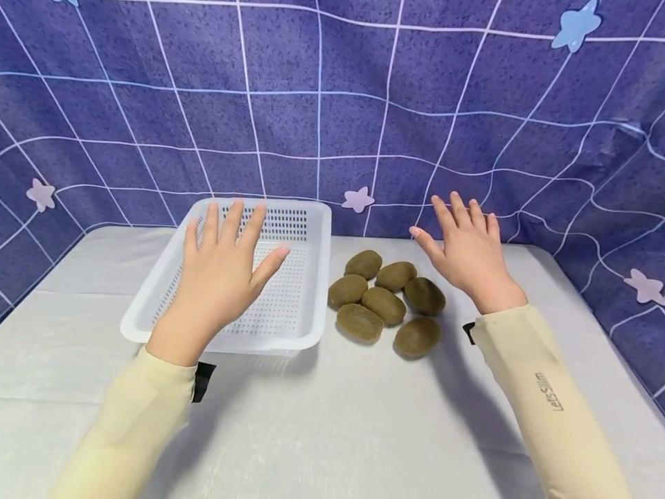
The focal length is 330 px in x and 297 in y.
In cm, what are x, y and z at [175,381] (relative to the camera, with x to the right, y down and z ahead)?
(-12.7, 11.8, 26.2)

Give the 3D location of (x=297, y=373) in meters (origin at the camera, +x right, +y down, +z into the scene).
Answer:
(-0.051, 0.201, 0.482)

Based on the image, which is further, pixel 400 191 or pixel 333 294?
pixel 400 191

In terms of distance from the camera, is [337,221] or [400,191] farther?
[337,221]

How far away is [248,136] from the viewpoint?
533mm

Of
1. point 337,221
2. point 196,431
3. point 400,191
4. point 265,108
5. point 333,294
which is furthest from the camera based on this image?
point 337,221

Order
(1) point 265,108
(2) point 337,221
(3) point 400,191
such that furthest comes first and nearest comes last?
(2) point 337,221, (3) point 400,191, (1) point 265,108

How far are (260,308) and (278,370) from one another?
0.125 m

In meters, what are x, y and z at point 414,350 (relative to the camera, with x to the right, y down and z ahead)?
(0.120, 0.164, 0.487)

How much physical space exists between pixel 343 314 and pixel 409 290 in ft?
0.416

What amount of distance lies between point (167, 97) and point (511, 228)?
0.676m

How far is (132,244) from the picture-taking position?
70.3cm

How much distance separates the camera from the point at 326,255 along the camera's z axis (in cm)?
54.7

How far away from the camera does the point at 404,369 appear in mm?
497

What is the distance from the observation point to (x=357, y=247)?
2.259 feet

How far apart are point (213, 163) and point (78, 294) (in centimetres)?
35.3

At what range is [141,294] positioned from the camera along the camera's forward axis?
1.445 ft

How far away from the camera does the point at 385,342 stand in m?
0.530

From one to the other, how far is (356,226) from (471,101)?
326mm

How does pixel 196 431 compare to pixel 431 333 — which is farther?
pixel 431 333

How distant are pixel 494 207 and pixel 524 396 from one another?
1.327 ft

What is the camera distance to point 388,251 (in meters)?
0.690

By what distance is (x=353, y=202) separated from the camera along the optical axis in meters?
0.635
